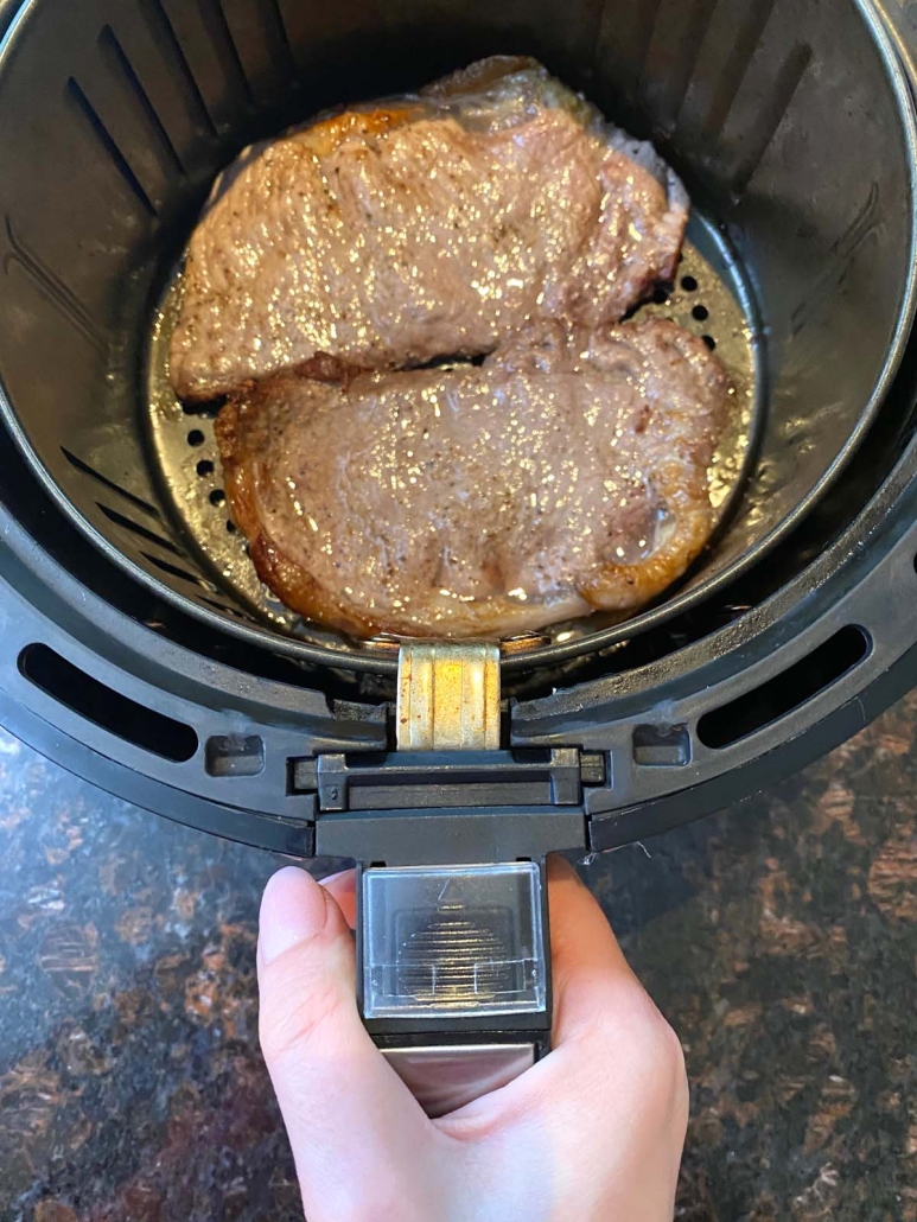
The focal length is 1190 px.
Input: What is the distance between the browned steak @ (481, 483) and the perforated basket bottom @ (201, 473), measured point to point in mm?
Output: 102
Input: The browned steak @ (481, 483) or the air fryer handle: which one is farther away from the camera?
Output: browned steak
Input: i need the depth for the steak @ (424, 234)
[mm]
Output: 421
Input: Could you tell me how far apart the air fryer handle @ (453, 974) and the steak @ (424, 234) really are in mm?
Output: 258
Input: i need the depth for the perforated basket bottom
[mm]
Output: 427
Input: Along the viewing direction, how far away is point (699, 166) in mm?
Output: 434
